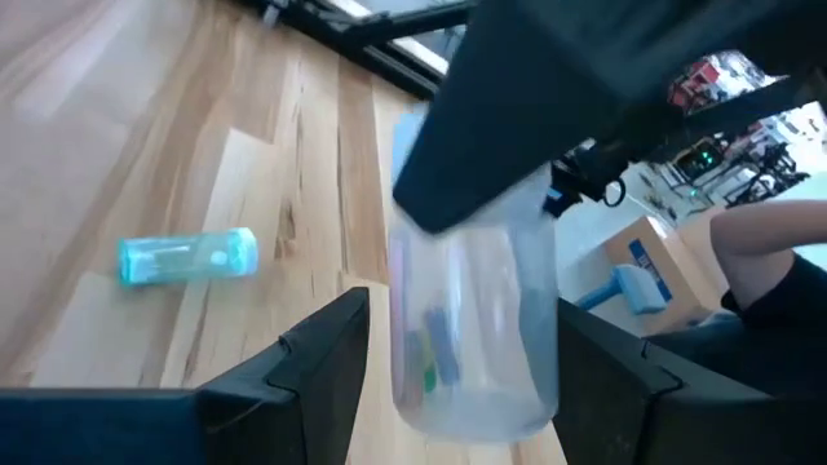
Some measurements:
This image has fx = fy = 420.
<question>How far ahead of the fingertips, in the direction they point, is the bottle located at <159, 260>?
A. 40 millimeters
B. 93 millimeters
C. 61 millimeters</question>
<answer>B</answer>
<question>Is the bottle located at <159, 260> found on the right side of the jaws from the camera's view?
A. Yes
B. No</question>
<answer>B</answer>
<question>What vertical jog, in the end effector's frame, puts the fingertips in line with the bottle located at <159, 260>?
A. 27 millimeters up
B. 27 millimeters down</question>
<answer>B</answer>
